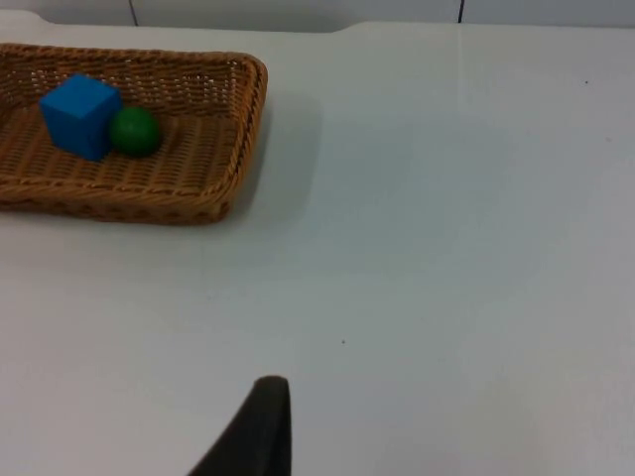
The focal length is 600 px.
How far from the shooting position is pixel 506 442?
39.5cm

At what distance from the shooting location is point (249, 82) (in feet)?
1.852

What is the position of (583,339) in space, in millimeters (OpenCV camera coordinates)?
(194, 61, 443)

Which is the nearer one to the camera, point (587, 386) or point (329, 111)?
point (587, 386)

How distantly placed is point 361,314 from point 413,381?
0.217ft

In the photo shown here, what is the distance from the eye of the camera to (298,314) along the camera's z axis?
1.524 ft

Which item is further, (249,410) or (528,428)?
(528,428)

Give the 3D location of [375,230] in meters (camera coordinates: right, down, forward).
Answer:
(0.051, -0.021, 0.520)

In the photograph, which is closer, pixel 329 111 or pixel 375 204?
pixel 375 204

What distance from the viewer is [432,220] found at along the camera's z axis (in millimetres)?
525

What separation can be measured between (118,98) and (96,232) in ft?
0.412

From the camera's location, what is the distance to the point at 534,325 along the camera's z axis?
0.452 meters

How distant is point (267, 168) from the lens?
57.7cm

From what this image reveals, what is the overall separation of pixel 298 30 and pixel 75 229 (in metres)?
0.398

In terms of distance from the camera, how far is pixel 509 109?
62.3cm

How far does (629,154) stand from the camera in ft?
1.882

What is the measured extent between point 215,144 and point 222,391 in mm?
257
